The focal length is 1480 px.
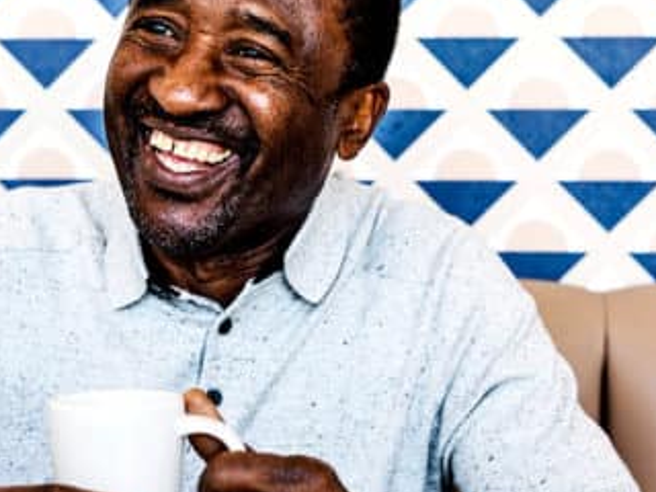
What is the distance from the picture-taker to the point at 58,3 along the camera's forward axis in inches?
75.4

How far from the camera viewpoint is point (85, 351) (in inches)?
55.1

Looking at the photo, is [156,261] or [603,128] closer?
[156,261]

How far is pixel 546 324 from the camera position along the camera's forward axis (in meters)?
1.69

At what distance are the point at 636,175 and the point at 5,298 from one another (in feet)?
2.84

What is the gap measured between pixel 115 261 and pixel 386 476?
33cm

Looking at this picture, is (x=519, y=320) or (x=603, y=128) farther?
(x=603, y=128)

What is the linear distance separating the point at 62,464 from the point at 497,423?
1.76 feet

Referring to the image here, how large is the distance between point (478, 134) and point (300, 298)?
553 millimetres

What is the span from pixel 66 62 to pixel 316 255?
0.62 meters

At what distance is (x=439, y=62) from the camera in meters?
1.90

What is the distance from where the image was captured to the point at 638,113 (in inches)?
74.4

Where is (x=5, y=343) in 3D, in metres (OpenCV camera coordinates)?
(-0.31, 0.09, 1.40)

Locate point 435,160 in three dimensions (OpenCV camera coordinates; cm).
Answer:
(14, -11, 190)

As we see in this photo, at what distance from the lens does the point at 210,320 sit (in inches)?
56.0

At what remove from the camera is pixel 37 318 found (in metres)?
1.41

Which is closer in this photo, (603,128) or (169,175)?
(169,175)

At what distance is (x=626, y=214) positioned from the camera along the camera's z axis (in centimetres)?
190

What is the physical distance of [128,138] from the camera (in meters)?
1.43

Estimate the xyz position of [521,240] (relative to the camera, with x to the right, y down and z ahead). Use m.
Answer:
(0.25, -0.01, 1.91)

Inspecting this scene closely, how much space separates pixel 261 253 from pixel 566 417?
35 centimetres
